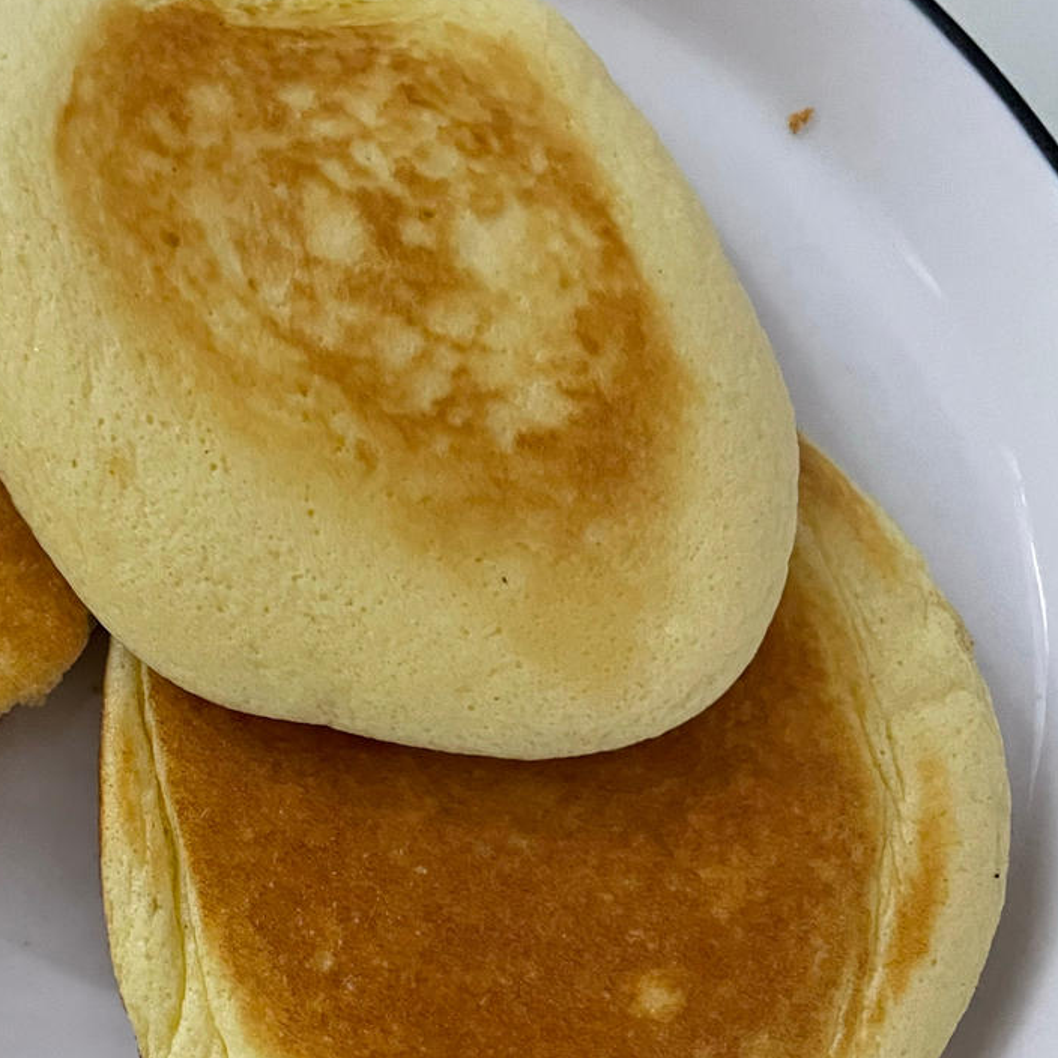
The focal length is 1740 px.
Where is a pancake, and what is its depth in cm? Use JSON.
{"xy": [570, 941], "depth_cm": 18.0}
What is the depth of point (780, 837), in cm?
18.3
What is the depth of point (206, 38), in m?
0.172
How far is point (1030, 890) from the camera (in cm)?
19.4
